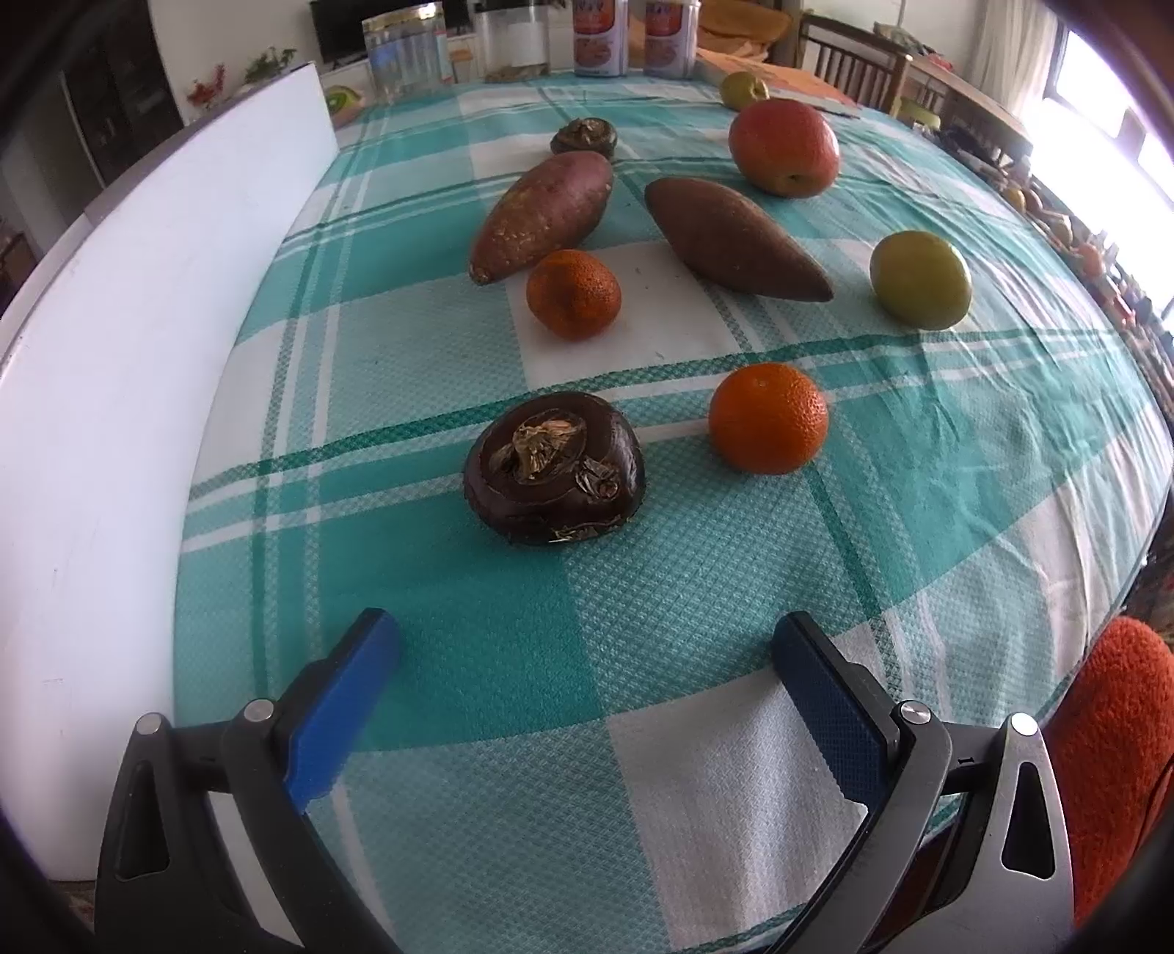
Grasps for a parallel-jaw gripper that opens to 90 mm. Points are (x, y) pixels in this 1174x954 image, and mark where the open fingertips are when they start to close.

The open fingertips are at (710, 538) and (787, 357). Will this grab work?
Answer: Yes

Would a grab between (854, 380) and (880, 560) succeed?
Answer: No

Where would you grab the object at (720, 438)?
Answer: [[680, 389], [836, 484]]

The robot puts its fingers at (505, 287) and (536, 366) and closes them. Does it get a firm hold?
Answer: No

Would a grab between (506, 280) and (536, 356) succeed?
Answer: No

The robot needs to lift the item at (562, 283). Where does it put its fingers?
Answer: [[509, 328], [639, 313]]

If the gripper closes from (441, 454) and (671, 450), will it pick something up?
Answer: Yes

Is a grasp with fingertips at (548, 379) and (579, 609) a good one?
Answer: Yes

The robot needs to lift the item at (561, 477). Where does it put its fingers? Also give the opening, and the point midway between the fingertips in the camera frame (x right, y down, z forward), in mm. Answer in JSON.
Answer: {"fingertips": [[472, 423], [655, 555]], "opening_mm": 65, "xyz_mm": [-7, 0, 121]}

